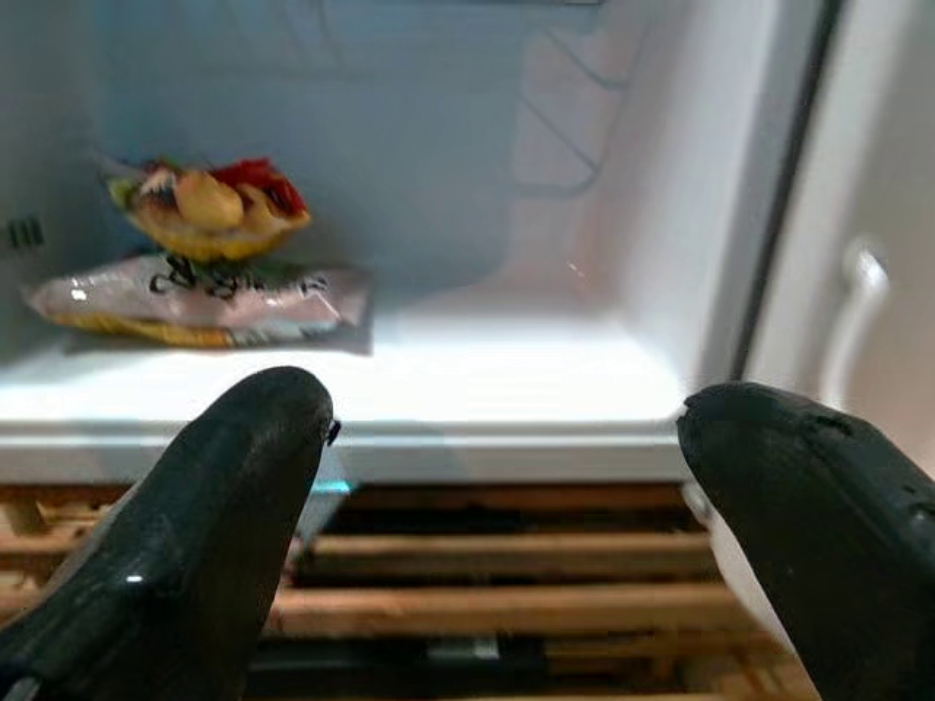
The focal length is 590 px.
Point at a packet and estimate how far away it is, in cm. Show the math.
Location: (205, 247)
Endpoints: (208, 169), (209, 261)
Apparent span = sqrt((209 - 208)**2 + (261 - 169)**2) = 92 px
Physical span ~ 4.8 cm
Distance = focal length * physical span / apparent span = 590 * 4.8 / 92 = 30.8 cm
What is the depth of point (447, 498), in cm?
28.8
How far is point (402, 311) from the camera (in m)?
0.382
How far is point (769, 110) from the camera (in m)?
0.217
